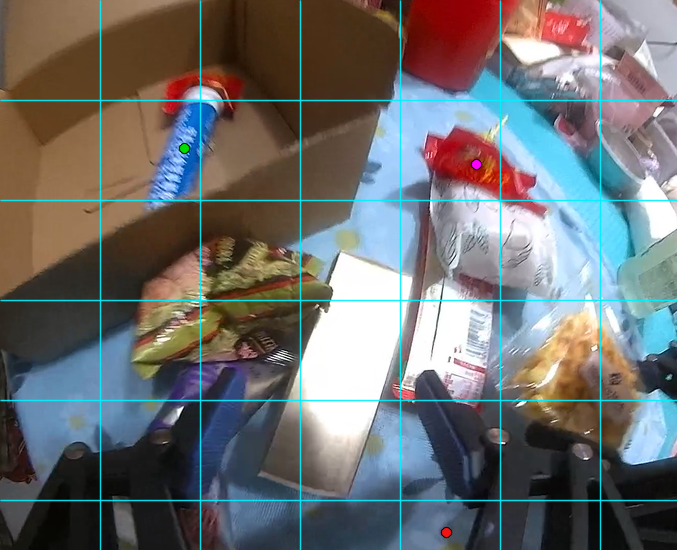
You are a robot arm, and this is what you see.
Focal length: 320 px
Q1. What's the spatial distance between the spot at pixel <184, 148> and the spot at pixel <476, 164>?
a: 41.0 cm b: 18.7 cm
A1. b: 18.7 cm

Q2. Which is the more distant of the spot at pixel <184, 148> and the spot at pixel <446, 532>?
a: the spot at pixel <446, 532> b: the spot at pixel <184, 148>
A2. b: the spot at pixel <184, 148>

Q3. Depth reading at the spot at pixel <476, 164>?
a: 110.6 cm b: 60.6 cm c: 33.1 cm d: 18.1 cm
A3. d: 18.1 cm

